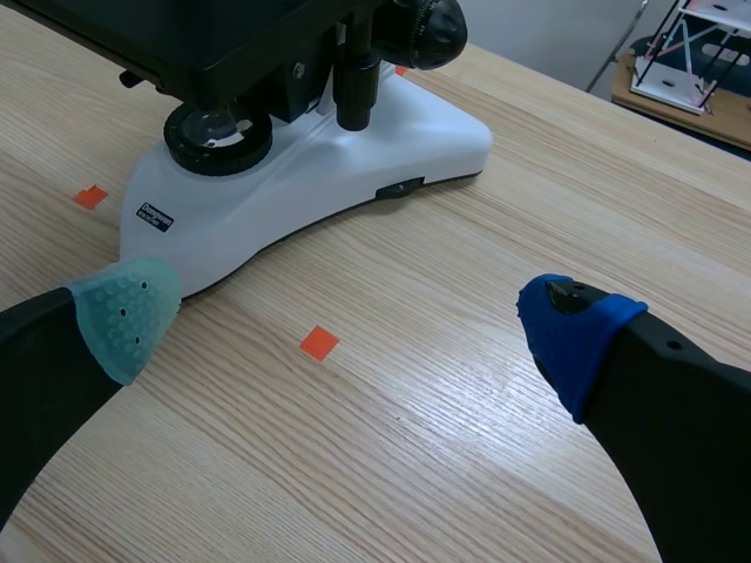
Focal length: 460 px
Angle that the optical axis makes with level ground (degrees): 58
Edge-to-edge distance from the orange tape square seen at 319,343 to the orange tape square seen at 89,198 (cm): 19.6
